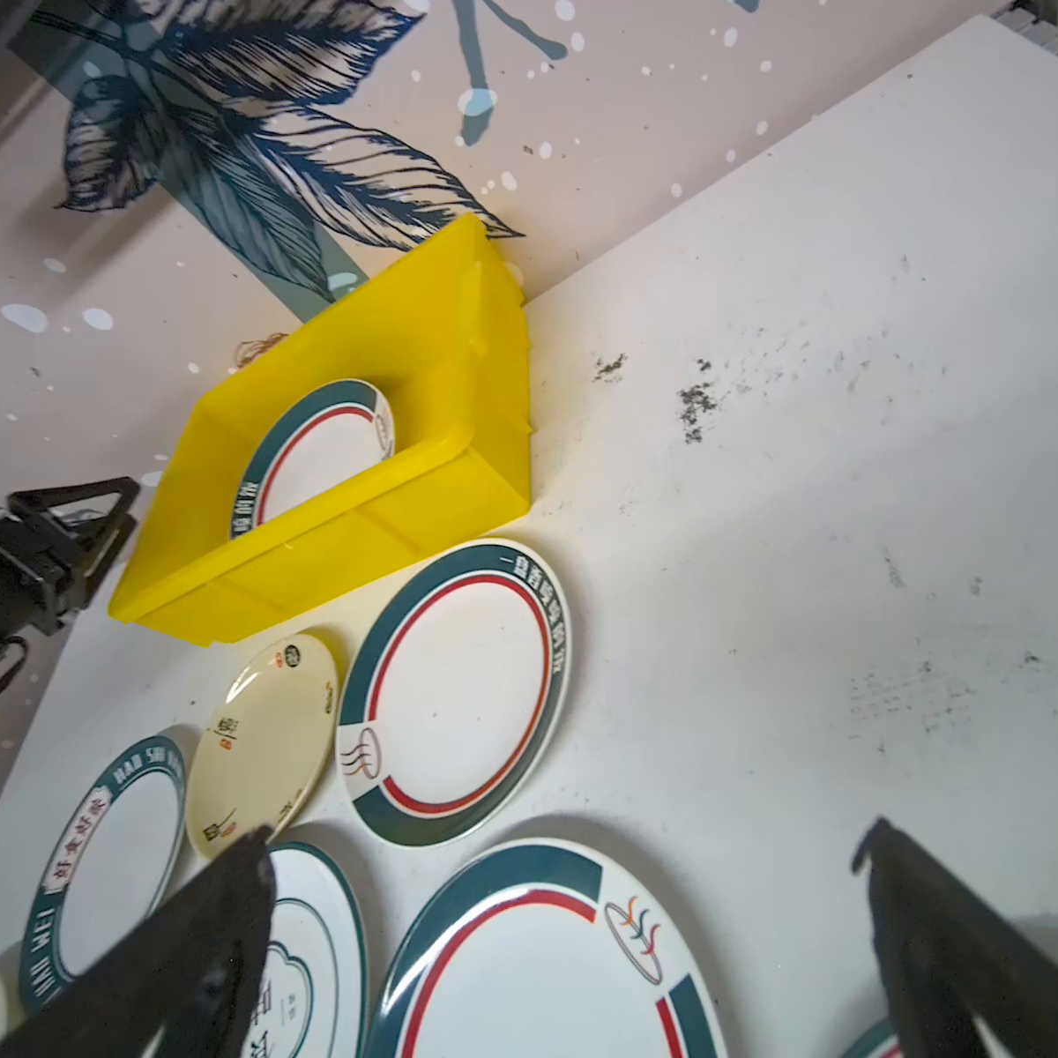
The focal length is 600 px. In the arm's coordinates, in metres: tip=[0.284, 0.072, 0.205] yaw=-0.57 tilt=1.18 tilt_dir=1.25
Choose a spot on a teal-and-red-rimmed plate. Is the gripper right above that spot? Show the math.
Teal-and-red-rimmed plate: at (543, 960)
Going straight down, the gripper lands at: (830, 937)
Gap right in the image ≈ -0.131 m
Gap up in the image ≈ -0.003 m
Image right, in the arm's axes = (cos(yaw), sin(yaw)) = (cos(-0.57), sin(-0.57)) = (0.842, -0.540)
Image up, in the arm's axes = (-sin(yaw), cos(yaw)) = (0.540, 0.842)
Move = gap right × image right + gap up × image up = -0.131 × (0.842, -0.540) + (-0.003) × (0.540, 0.842) = (-0.112, 0.068) m
New position = tip + move = (0.284, 0.072) + (-0.112, 0.068) = (0.172, 0.140) m
Length of the move = √((-0.112)² + 0.068²) = 0.131 m
Lined up (within 0.02 m)? 0.131 ≥ 0.02, so no
